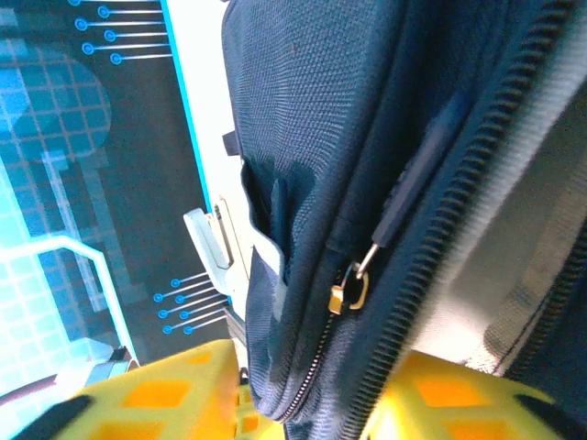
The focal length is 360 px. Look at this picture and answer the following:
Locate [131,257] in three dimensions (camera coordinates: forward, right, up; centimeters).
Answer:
(67.8, -31.0, -6.3)

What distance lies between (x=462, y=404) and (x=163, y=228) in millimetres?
698

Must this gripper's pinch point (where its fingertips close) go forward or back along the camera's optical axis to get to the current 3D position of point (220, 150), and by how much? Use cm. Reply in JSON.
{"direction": "forward", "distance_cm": 43.7}

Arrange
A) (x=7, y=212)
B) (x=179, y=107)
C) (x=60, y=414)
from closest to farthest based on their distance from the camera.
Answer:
(x=60, y=414) < (x=7, y=212) < (x=179, y=107)

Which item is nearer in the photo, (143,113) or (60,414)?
(60,414)

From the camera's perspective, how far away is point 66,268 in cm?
62.9

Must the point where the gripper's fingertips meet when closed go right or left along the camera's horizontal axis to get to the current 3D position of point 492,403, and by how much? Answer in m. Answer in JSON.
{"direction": "right", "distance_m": 0.032}

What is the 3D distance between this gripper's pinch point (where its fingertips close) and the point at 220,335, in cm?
75.2

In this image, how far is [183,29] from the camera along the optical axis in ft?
1.723

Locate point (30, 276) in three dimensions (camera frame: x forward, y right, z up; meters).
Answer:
(0.605, -0.450, -0.090)

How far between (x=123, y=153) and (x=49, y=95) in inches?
5.46

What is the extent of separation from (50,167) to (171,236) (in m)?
0.234

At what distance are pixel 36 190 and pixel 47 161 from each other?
0.051 meters

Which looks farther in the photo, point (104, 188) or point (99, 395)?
point (104, 188)

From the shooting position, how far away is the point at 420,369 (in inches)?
2.85

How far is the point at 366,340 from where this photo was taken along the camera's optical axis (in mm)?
71

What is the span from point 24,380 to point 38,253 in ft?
0.757

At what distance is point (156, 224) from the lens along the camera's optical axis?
69.1 centimetres

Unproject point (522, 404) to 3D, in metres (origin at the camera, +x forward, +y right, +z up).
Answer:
(0.060, 0.038, -0.030)

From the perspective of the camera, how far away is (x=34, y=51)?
1.834ft

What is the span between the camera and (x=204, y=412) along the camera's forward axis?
0.064 m

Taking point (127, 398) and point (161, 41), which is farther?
point (161, 41)

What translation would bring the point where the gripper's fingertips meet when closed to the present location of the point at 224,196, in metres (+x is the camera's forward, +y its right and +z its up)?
(0.485, -0.115, 0.078)

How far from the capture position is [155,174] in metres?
0.675

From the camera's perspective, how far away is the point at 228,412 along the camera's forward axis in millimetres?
85

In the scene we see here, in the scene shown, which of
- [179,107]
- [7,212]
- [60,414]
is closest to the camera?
[60,414]

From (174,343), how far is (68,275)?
24.8 cm
